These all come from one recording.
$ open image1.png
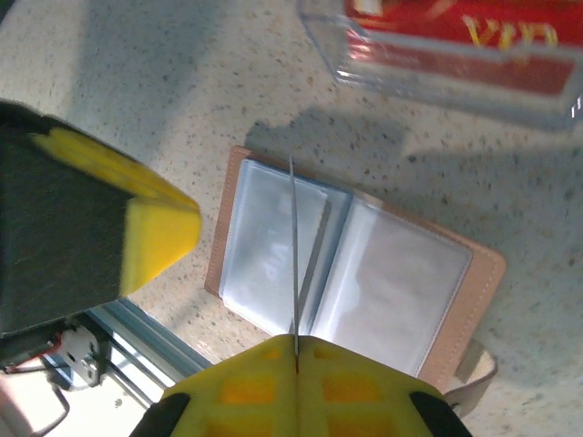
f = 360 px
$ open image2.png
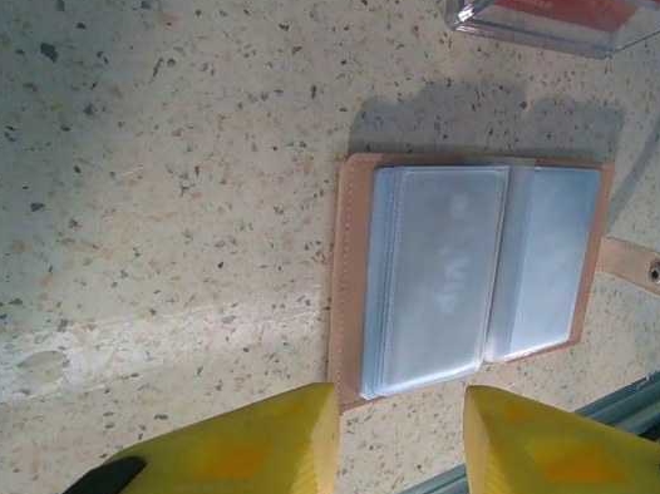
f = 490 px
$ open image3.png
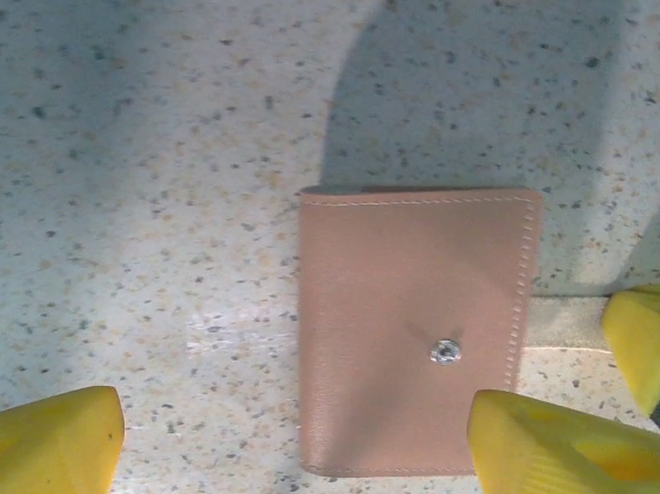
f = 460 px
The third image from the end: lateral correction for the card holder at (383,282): right
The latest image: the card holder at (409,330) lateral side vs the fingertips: right
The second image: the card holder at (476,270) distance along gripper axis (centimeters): 11.4
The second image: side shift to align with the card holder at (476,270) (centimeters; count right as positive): 3.2
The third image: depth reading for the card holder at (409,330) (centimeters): 14.6
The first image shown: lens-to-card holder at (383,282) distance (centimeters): 16.8
